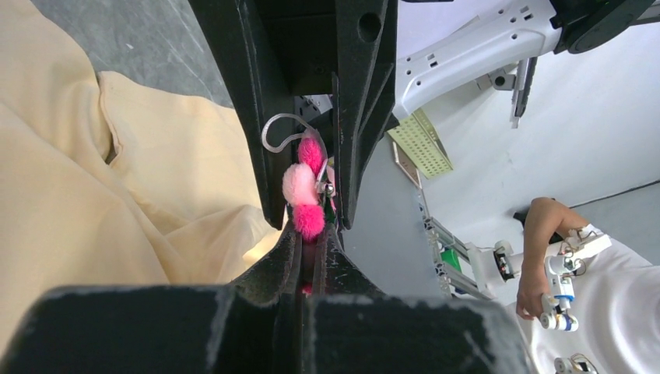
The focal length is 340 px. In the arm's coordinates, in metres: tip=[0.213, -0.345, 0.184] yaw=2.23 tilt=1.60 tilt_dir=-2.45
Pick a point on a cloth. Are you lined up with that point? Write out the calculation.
Cloth: pixel (147, 220)
Spot straight below the gripper: (315, 228)
Gap right in the image ~ -0.027 m
Gap up in the image ~ 0.053 m
Image right, in the arm's axes = (cos(yaw), sin(yaw)) = (cos(2.23), sin(2.23)) = (-0.612, 0.790)
Image up, in the arm's axes = (-sin(yaw), cos(yaw)) = (-0.790, -0.612)
Move = gap right * image right + gap up * image up = -0.027 * (-0.612, 0.790) + 0.053 * (-0.790, -0.612) = (-0.025, -0.054) m
New position = tip + move = (0.213, -0.345) + (-0.025, -0.054) = (0.188, -0.399) m
Distance to move = sqrt((-0.025)**2 + (-0.054)**2) = 0.060 m
Lined up (within 0.02 m)? 0.060 >= 0.02, so no
